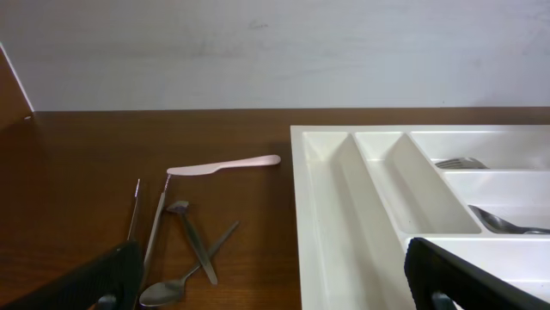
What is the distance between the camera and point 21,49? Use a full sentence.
Relative to the camera, point 21,49 sits at a depth of 58.0 cm.
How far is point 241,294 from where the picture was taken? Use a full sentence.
The estimated depth of point 241,294 from the camera is 26.0 cm.
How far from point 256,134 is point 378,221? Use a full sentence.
The actual distance between point 378,221 and point 256,134 is close to 29.6 cm.
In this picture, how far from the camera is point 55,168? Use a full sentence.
Judging by eye, point 55,168 is 44.3 cm from the camera.
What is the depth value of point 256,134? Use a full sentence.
The distance between the lens and point 256,134 is 52.9 cm.
